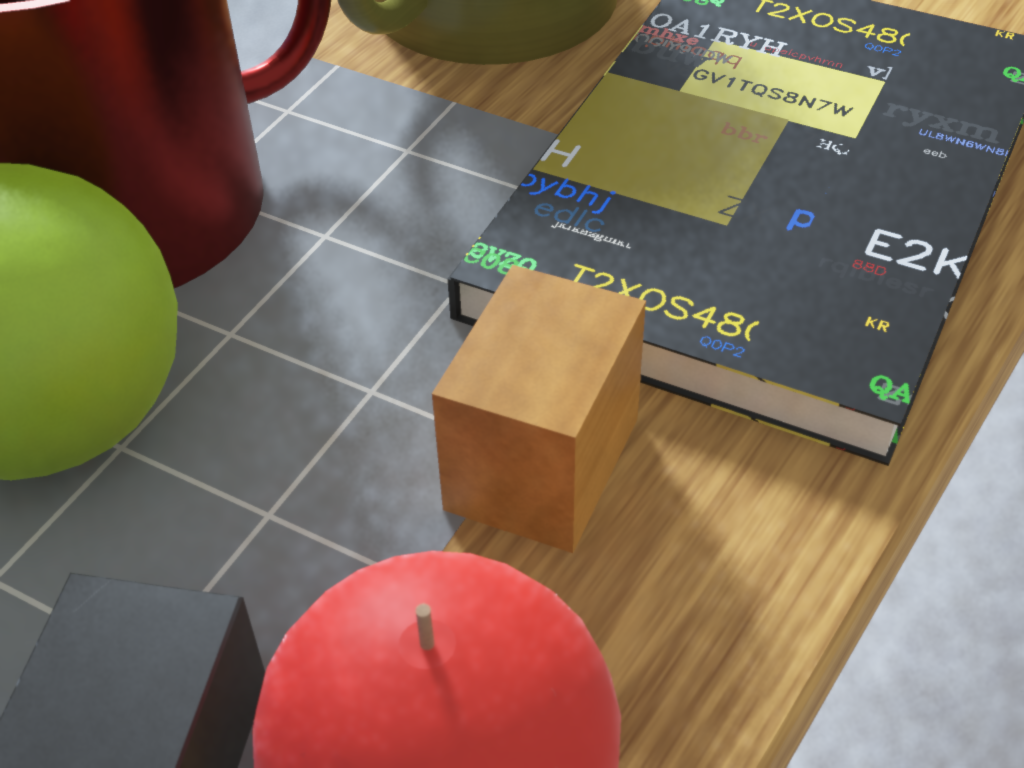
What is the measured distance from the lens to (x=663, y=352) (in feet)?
1.124

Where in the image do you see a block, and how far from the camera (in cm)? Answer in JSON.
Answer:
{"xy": [539, 406], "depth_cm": 29.1}

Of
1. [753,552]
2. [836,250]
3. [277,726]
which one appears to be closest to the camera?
[277,726]

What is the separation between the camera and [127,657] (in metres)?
0.260

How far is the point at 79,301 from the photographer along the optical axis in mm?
293

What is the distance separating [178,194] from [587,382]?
0.135 m

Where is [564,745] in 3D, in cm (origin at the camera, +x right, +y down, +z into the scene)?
(0.9, 6.0, 22.6)

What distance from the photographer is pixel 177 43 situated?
0.337 meters

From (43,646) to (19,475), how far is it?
0.063 m

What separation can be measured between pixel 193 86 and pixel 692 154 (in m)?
0.141

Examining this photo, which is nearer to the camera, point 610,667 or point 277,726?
point 277,726

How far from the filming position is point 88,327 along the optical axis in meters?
0.295

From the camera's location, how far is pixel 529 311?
0.311 metres

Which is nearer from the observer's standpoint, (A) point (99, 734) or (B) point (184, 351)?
(A) point (99, 734)

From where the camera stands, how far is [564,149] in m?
0.394

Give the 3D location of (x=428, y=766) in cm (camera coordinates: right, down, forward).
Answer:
(-1.3, 6.2, 21.7)

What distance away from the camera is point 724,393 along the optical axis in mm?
343

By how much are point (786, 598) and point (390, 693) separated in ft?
0.384
